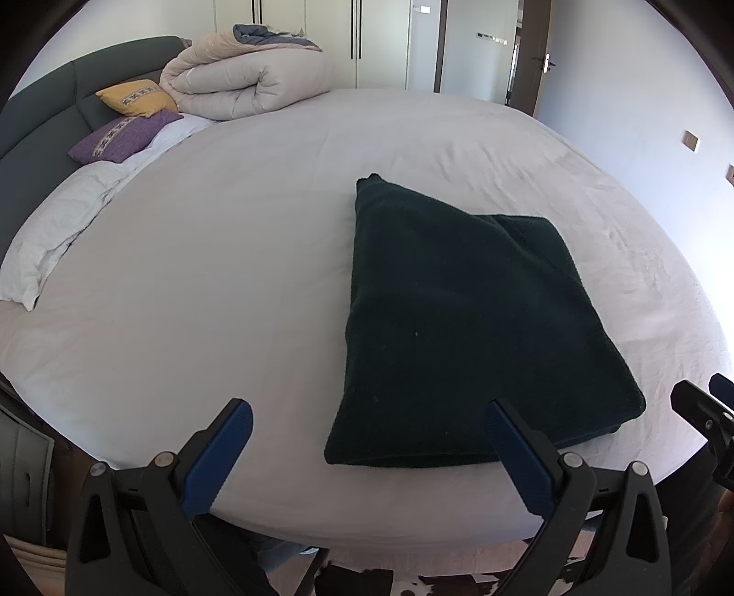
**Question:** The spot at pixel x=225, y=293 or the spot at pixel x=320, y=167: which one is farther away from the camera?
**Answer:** spot at pixel x=320, y=167

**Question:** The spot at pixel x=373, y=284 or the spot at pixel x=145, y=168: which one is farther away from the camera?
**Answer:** spot at pixel x=145, y=168

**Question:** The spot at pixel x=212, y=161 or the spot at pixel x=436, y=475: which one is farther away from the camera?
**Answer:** spot at pixel x=212, y=161

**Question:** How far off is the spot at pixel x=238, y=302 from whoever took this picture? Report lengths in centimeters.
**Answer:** 22.8

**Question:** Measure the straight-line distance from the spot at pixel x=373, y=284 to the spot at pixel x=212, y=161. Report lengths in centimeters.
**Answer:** 48.0

